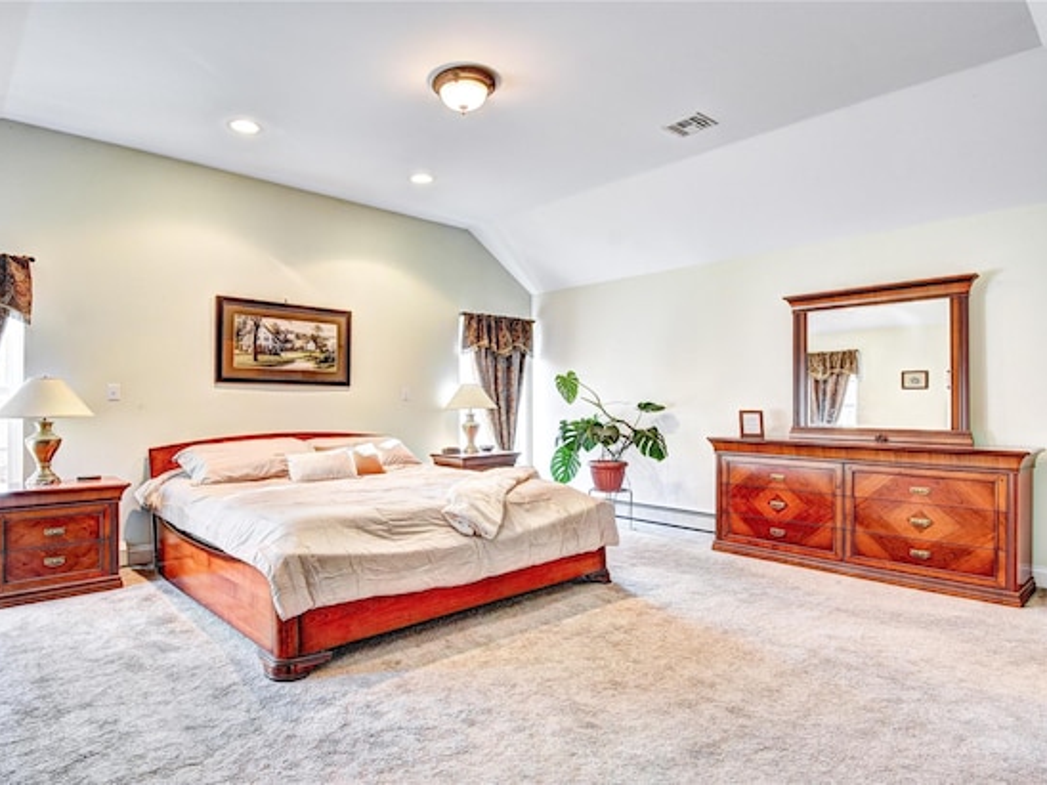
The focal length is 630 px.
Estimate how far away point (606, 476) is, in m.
5.609
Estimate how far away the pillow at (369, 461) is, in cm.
448.0
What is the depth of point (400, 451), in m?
4.863
